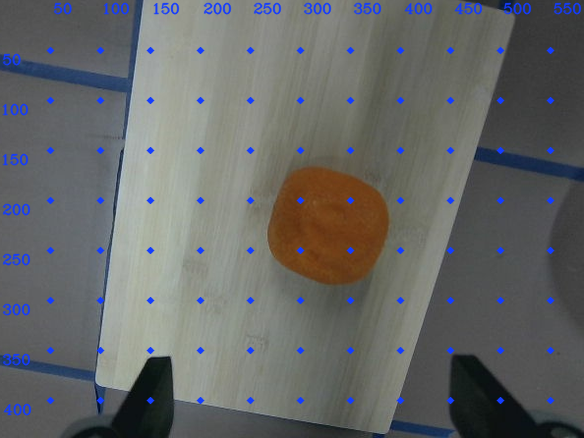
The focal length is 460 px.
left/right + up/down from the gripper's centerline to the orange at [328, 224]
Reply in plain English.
Go 0.8 inches right and 1.3 inches up.
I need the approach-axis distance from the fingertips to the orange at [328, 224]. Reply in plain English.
I'd say 4.2 inches.
